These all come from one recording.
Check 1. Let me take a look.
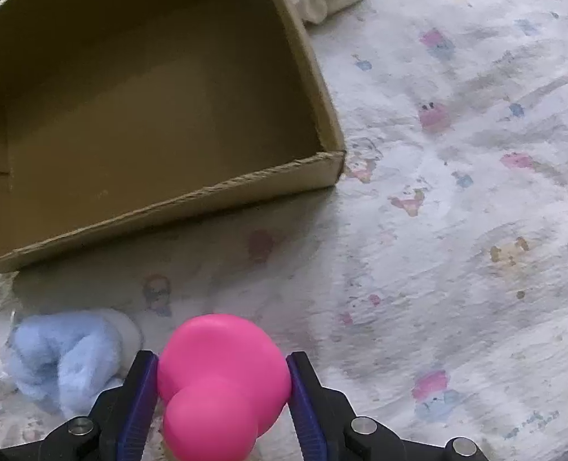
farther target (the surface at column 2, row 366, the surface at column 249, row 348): the surface at column 2, row 366
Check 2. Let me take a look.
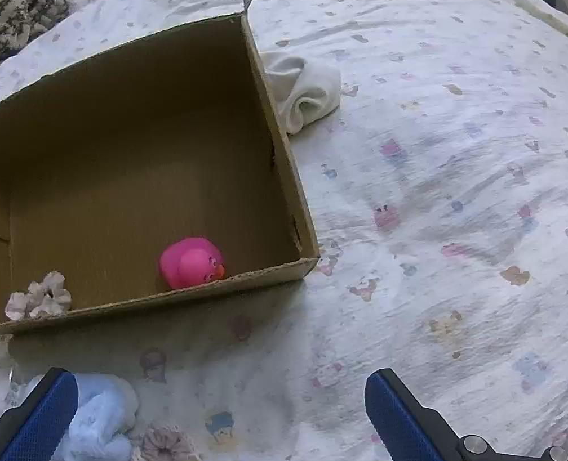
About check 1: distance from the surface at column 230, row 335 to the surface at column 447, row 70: 23.8 cm
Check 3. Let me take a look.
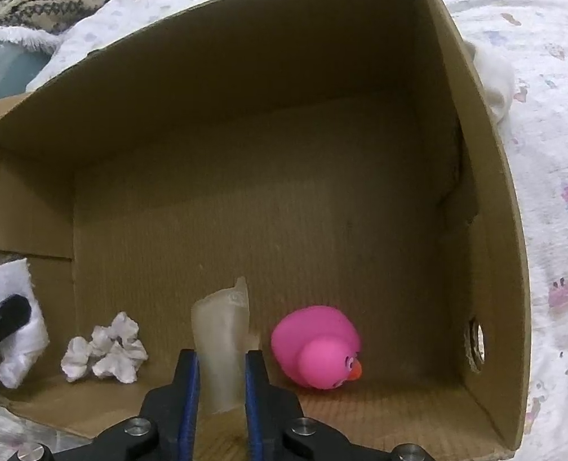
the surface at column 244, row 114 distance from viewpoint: 22.0 cm
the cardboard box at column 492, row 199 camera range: 10.2 cm
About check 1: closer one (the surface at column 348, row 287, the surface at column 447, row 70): the surface at column 348, row 287
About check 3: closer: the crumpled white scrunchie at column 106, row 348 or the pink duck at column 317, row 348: the pink duck
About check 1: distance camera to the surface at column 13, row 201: 24.9 cm
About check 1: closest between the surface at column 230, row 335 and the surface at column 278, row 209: the surface at column 230, row 335
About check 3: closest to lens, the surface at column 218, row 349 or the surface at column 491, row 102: the surface at column 218, row 349
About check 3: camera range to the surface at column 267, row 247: 20.7 cm
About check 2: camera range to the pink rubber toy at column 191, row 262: 23.1 cm
